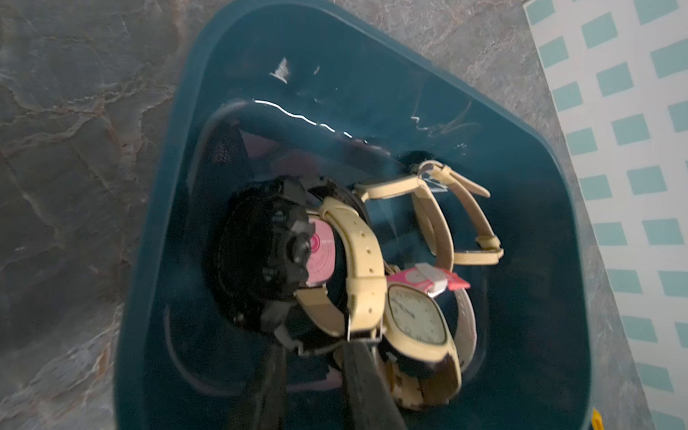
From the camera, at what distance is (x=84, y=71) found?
0.396 ft

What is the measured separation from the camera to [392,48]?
135mm

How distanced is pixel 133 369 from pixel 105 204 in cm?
7.9

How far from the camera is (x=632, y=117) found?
16.93 inches

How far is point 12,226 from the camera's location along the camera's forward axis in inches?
4.12

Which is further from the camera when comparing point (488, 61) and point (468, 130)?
point (488, 61)

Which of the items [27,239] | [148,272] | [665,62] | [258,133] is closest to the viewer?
[148,272]

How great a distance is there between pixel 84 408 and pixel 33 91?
0.376 feet

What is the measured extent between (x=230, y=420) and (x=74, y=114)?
0.127 m

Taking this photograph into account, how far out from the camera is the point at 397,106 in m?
0.173

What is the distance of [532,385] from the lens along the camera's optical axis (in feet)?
0.759

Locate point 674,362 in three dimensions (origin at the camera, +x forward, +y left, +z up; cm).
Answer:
(47.2, -41.0, -16.9)

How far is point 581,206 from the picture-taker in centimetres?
41.4

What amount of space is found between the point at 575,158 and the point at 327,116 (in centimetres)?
45.5

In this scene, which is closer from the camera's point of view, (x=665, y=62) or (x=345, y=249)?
(x=345, y=249)

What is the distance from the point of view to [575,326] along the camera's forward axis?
0.227 metres

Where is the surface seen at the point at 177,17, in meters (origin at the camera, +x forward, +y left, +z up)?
(0.147, 0.084, 0.094)

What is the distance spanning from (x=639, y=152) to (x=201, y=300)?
0.530 m

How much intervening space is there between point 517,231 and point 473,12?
8.35 inches

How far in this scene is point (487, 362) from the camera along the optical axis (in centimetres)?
25.0

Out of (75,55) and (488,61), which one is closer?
(75,55)

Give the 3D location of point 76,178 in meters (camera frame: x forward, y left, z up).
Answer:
(0.117, 0.107, 0.013)

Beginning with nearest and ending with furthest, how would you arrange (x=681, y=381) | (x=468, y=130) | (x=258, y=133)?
(x=258, y=133) → (x=468, y=130) → (x=681, y=381)
